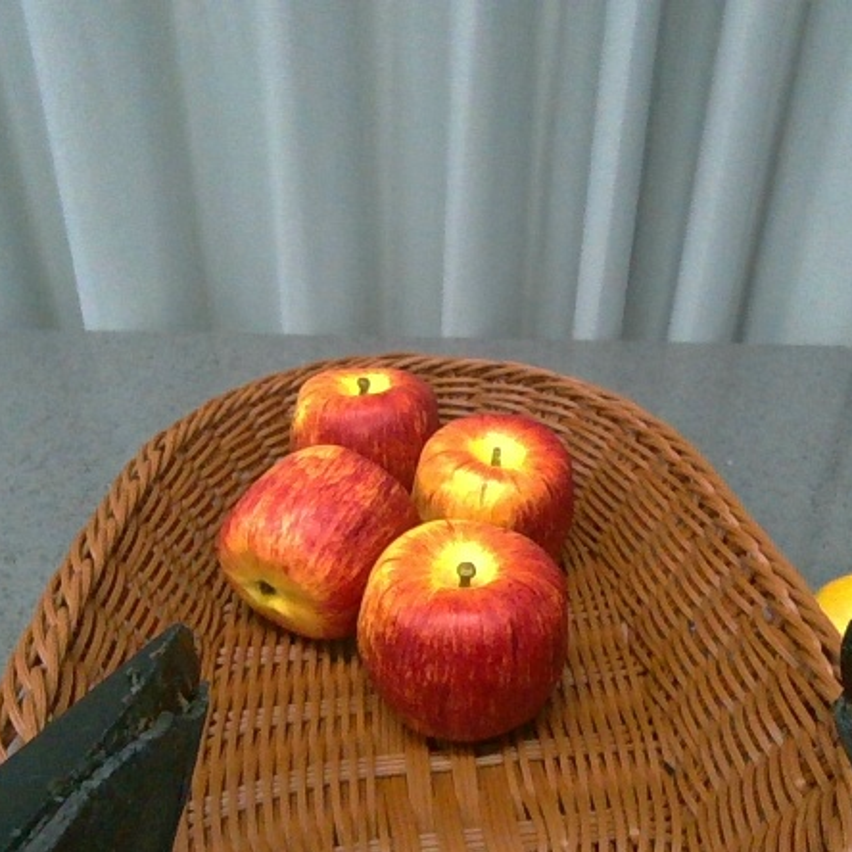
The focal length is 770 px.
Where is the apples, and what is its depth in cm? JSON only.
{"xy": [463, 624], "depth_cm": 22.6}
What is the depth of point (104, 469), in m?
0.436
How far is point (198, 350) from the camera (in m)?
0.616
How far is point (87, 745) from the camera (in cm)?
7.2
